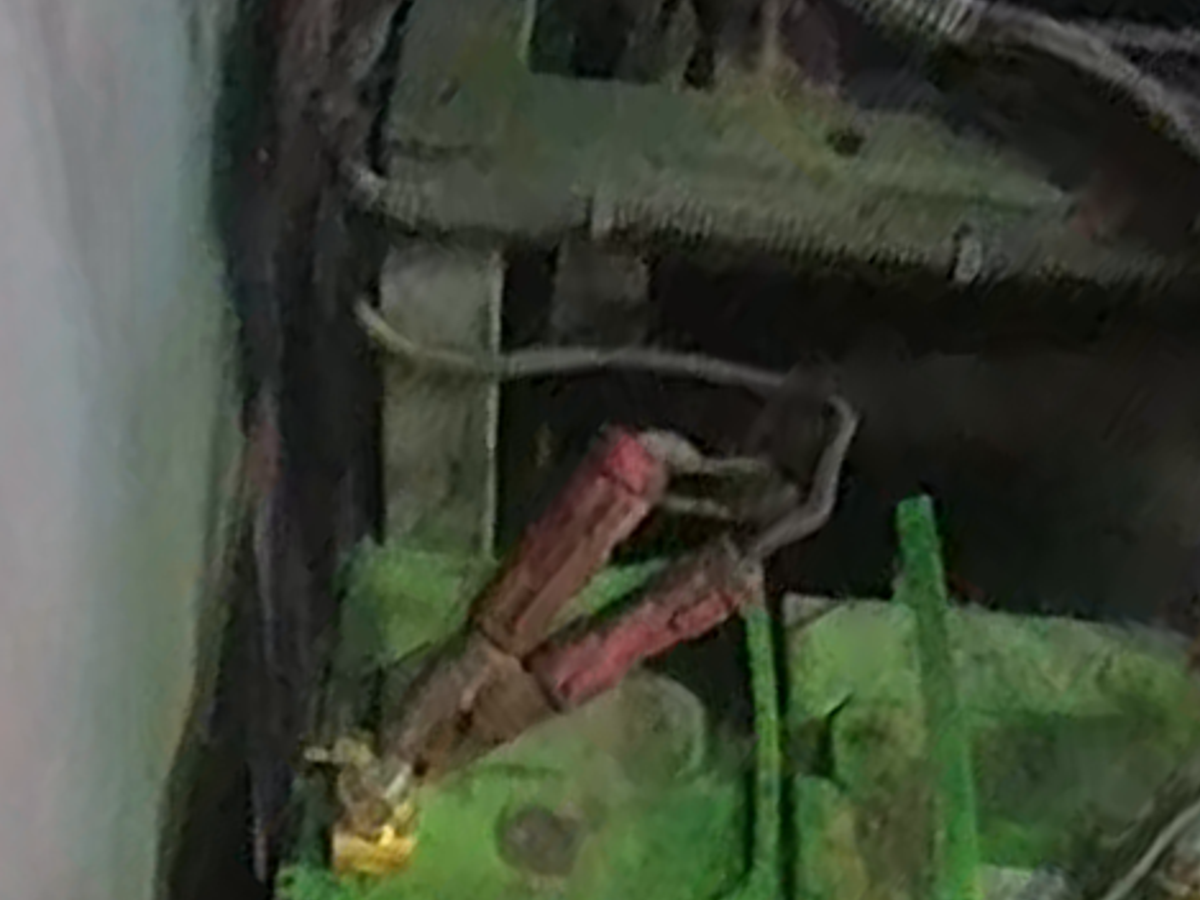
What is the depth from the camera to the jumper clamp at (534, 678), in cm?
59.7
